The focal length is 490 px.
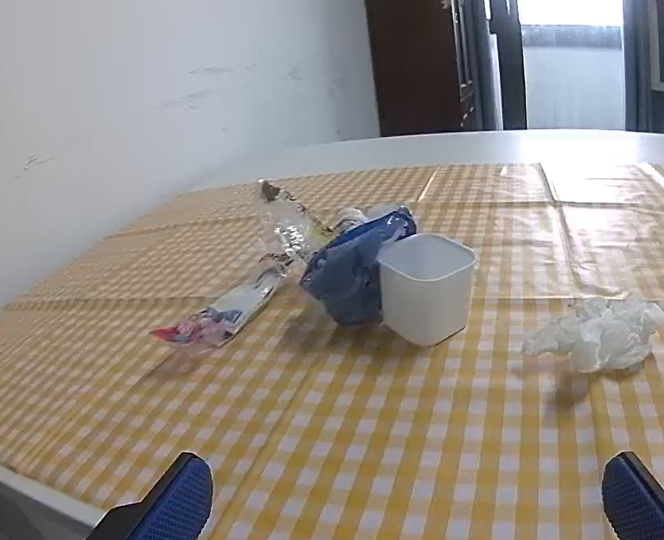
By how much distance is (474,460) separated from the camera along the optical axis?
0.789ft

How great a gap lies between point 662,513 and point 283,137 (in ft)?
5.498

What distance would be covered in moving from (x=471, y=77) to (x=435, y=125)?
1.741 feet

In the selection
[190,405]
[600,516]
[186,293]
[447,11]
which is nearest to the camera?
[600,516]

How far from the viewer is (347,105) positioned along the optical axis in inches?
84.82

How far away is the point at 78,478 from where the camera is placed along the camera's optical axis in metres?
0.283

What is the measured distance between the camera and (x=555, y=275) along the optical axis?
1.377ft

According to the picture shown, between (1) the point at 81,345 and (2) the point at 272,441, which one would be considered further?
(1) the point at 81,345

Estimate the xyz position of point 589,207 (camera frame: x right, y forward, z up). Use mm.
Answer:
(329, 569, 89)

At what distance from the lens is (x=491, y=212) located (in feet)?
1.990

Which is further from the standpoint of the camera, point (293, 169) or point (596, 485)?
point (293, 169)

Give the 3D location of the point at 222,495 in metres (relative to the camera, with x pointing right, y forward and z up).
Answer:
(-0.066, 0.253, -0.125)

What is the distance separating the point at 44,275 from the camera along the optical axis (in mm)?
807

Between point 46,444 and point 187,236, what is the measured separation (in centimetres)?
46.5

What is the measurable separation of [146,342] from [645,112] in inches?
136.18

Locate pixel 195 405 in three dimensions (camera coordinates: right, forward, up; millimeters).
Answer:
(-102, 339, -96)

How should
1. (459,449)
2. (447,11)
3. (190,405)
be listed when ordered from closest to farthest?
(459,449)
(190,405)
(447,11)

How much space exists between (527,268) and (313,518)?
0.320 m

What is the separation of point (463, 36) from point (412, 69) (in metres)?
0.383

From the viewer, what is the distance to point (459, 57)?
91.42 inches

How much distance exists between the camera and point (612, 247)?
45.3cm

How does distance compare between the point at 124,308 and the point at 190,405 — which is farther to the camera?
the point at 124,308

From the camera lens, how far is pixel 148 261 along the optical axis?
67.9 cm
